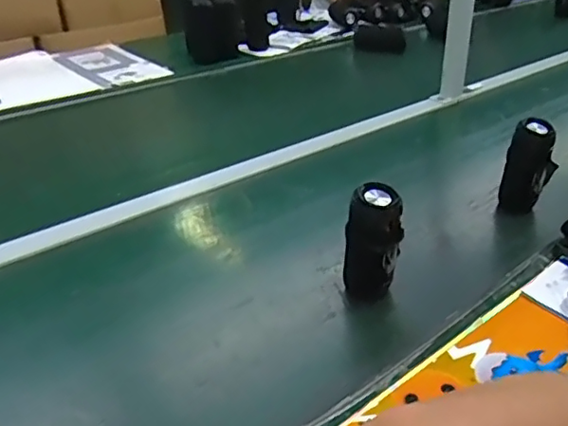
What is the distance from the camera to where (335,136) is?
1235 millimetres

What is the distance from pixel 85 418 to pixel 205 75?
1.141 metres

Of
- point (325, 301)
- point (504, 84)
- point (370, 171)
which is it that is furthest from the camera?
point (504, 84)

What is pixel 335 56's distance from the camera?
1.842 m

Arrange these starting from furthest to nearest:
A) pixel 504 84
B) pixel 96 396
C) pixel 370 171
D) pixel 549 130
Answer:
pixel 504 84 → pixel 370 171 → pixel 549 130 → pixel 96 396

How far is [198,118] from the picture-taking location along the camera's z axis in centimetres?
165.2

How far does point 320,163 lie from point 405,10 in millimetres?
1008

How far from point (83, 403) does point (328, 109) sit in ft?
4.498

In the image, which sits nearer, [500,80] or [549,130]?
[549,130]

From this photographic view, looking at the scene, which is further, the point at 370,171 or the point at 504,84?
the point at 504,84

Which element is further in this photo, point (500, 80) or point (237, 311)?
point (500, 80)

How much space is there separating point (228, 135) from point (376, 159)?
509 mm

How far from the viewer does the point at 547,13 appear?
222.4cm

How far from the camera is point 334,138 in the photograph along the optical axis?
1.228 meters

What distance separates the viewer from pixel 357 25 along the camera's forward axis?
6.413 ft

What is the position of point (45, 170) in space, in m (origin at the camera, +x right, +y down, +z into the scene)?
(-0.574, -0.102, 1.537)

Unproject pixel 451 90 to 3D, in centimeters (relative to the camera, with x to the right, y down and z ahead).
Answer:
(41.4, -30.2, 139.7)

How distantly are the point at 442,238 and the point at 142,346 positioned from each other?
36.57 inches

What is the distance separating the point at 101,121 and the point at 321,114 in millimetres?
648

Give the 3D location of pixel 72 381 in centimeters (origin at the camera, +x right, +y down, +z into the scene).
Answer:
(-22.9, 18.7, 67.0)

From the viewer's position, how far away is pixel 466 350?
25.60 inches

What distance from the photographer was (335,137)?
1231 mm

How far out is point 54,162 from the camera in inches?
60.56
